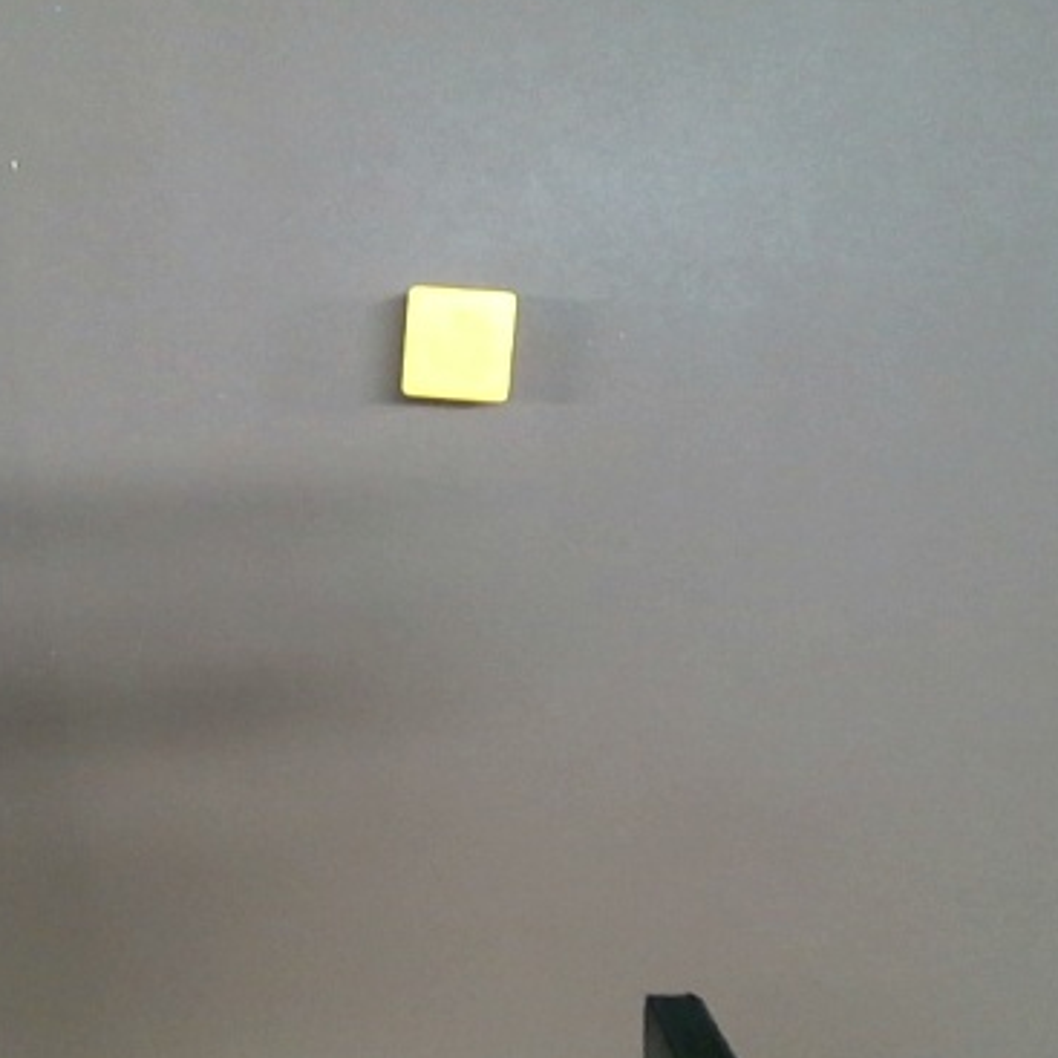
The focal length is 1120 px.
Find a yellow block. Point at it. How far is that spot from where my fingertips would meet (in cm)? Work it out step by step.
Where the fingertips would meet: at (317, 1016), depth ≈ 16.4 cm
Yellow block: at (456, 344), depth ≈ 52.5 cm
Ahead = object depth − fingertip depth = 52.5 − 16.4 = 36.1 cm
Right of the fingertips ≈ 4.2 cm
Down from the fingertips ≈ -18.4 cm
Distance = √(ahead² + right² + down²) = √(36.1² + 4.2² + (-18.4)²) = 40.7 cm
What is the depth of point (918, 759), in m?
0.61
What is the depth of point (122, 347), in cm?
56.8
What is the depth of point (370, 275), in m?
0.56
